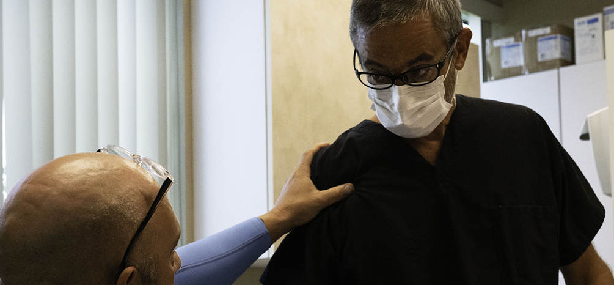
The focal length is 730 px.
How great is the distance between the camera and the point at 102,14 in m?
2.36

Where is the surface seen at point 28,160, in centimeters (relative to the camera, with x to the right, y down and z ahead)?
(-80, 5, 212)

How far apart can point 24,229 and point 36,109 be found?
4.78 ft

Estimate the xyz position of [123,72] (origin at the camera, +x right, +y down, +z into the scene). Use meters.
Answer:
(-0.60, -0.23, 2.41)

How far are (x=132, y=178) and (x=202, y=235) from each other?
5.51 feet

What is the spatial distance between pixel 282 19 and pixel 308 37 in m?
0.12

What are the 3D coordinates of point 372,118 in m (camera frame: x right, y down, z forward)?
(0.13, -0.04, 1.38)

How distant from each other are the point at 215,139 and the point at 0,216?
167 cm

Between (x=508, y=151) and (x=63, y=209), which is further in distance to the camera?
(x=508, y=151)

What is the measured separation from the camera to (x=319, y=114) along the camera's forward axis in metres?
2.45

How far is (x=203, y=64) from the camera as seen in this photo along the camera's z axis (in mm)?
2571

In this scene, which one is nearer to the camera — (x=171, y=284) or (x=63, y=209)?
(x=63, y=209)

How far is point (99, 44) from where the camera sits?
7.70 ft

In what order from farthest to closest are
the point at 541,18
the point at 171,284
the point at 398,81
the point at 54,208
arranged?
the point at 541,18 > the point at 398,81 > the point at 171,284 > the point at 54,208

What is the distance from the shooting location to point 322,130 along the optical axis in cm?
246

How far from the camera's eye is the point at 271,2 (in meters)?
2.35

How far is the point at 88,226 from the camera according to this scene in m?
0.81

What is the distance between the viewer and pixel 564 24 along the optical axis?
4475mm

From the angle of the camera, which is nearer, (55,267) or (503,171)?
(55,267)

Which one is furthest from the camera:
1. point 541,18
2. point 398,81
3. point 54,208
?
point 541,18

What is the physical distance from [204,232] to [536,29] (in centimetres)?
257

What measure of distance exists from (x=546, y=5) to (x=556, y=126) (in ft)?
3.08

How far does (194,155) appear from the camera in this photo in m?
2.58
